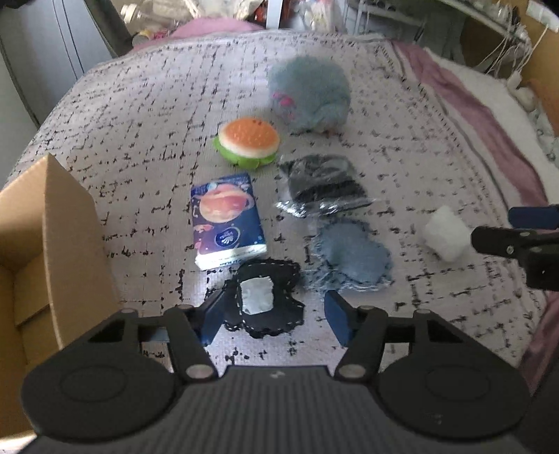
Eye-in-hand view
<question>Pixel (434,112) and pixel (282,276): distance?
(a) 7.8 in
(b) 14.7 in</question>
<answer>b</answer>
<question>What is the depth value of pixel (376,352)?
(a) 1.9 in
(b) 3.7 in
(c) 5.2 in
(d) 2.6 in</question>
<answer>d</answer>
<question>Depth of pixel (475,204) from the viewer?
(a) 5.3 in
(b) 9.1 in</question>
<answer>b</answer>
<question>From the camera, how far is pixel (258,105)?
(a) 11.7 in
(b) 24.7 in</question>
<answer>a</answer>
